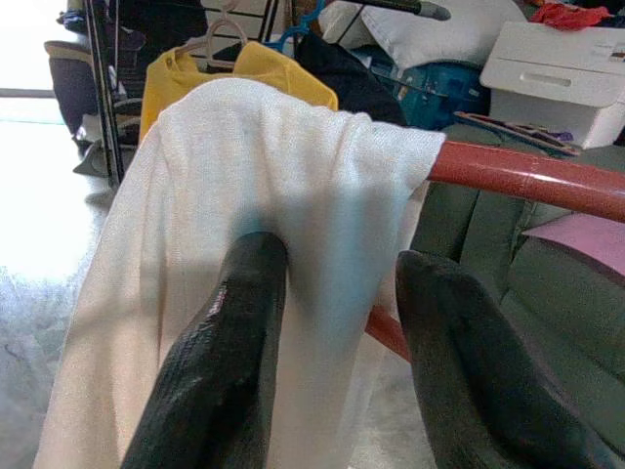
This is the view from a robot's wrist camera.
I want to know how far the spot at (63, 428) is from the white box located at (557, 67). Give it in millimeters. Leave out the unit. 1289
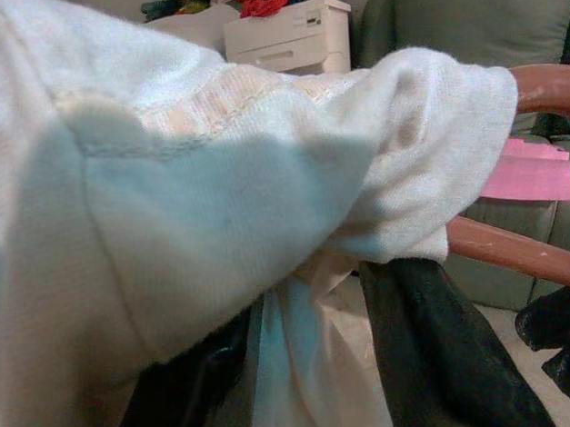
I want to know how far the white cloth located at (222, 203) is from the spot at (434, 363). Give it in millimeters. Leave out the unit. 44
